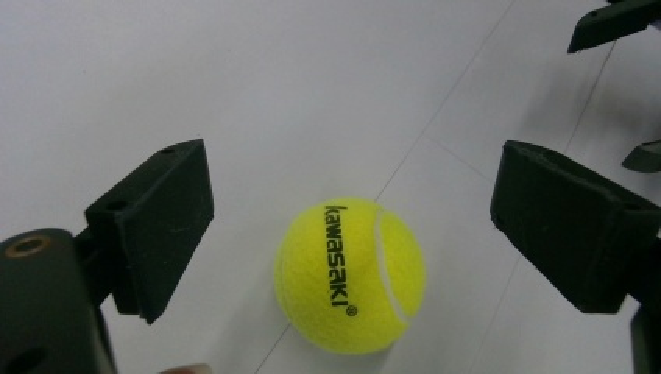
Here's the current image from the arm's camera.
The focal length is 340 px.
What is the distance between the camera and the point at (420,137) in cm? 22.9 cm
Could you tell me how far apart the point at (574,155) and the point at (180,52) really are in cm? 28.7 cm
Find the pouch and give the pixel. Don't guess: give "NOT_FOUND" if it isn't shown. NOT_FOUND
Give the pixel coordinates of a yellow tennis ball. Don't guess: give "NOT_FOUND" if it isn't shown. (351,276)
